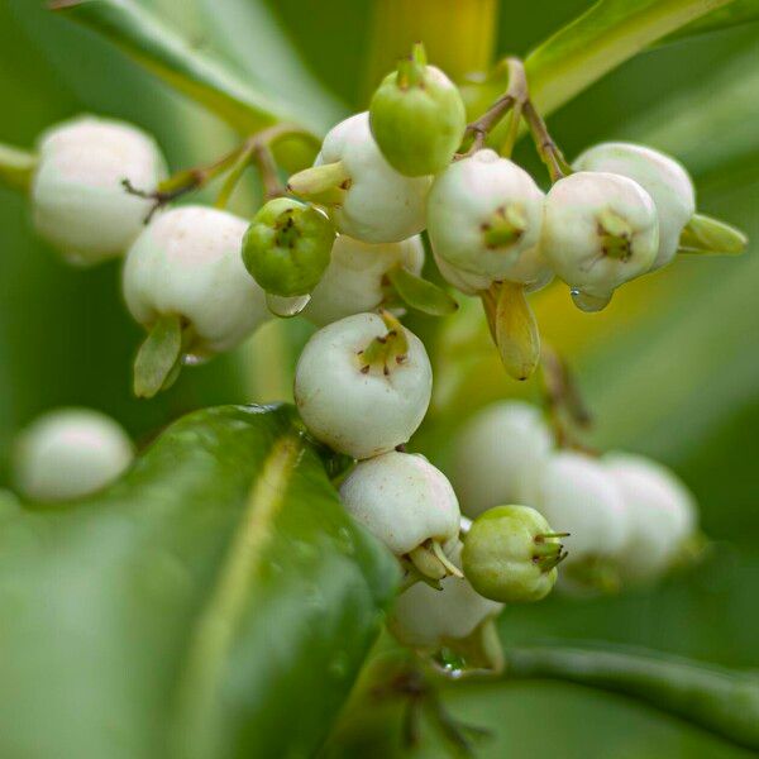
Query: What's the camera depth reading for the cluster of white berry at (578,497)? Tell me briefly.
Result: 8.7 inches from the camera.
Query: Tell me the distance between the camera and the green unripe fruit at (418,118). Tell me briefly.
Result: Somewhere near 6.1 inches.
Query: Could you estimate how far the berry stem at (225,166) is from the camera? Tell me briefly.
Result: It's roughly 7.4 inches from the lens.
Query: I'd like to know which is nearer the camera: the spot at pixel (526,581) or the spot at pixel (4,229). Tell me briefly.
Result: The spot at pixel (526,581) is closer.
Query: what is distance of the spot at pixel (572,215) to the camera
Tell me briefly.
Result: About 6.4 inches from the camera.
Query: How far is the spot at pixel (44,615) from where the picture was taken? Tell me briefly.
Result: It's roughly 5.5 inches from the lens.
